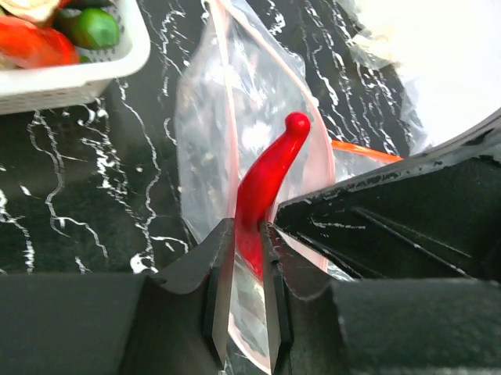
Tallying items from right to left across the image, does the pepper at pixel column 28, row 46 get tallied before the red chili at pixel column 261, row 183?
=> No.
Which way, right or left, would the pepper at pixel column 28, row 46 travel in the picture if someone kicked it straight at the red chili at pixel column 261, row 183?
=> Right.
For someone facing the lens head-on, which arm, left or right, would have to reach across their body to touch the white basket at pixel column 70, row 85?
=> Left.
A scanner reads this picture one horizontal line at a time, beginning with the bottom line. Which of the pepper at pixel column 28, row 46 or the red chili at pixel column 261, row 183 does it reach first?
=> The red chili.
